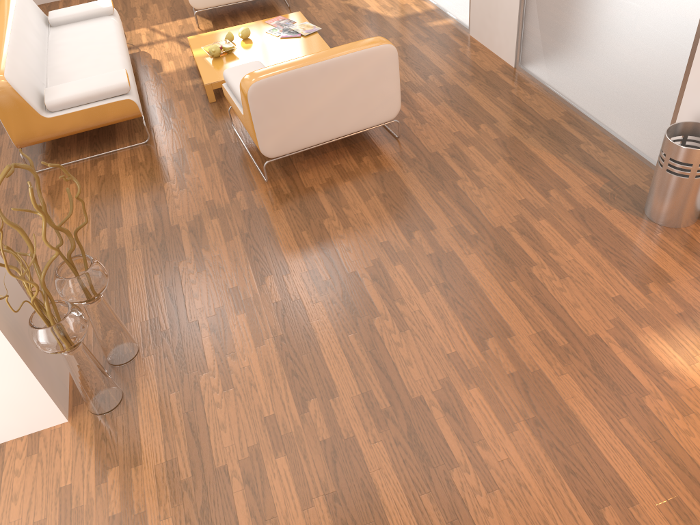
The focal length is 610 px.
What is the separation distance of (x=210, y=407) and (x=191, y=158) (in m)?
2.00

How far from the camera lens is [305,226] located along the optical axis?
130 inches

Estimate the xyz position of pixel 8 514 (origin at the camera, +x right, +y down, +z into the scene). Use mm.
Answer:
(-1258, 928, 2234)

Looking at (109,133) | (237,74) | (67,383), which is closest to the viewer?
(67,383)

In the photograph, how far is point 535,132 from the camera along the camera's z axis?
3.75 metres

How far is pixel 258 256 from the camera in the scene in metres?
3.16

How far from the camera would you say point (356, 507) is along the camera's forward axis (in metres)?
2.11

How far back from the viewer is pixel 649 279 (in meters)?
2.75

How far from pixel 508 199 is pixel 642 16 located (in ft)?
3.72

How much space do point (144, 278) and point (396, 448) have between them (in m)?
1.63

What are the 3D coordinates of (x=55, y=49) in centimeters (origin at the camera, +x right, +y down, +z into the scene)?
(-227, -164, 466)

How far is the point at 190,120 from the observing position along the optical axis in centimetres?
435

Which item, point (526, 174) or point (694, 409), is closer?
point (694, 409)

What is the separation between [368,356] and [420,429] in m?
0.42

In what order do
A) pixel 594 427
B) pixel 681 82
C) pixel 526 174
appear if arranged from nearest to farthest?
1. pixel 594 427
2. pixel 681 82
3. pixel 526 174

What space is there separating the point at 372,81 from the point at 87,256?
1883 mm

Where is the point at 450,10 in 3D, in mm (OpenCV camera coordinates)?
(859, -2147, 5166)

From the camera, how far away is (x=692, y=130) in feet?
9.44

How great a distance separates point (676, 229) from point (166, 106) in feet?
11.6

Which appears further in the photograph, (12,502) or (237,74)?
(237,74)

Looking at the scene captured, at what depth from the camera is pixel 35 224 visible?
359 cm

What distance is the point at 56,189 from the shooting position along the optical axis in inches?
152

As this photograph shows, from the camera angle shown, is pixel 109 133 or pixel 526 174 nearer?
pixel 526 174
